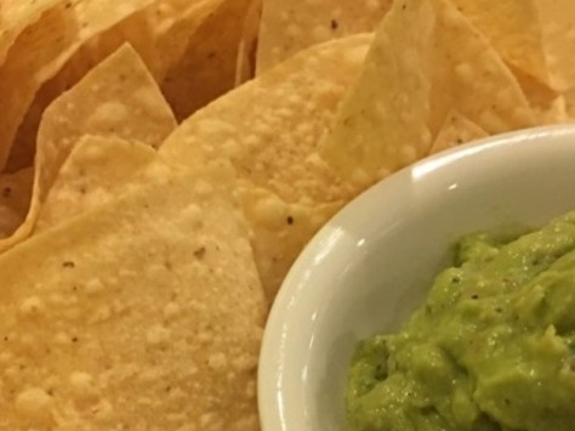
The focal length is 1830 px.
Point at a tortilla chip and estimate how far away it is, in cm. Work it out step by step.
Location: (278, 125)
Opposite edges: (176, 164), (368, 45)
Apparent span = √((368 − 176)² + (164 − 45)²) = 226 px
Physical span ≈ 4.0 cm
Distance = focal length × physical span / apparent span = 1830 × 4.0 / 226 = 32.4 cm
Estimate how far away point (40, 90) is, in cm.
34.0
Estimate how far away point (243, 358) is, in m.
0.305
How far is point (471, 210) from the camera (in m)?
0.323
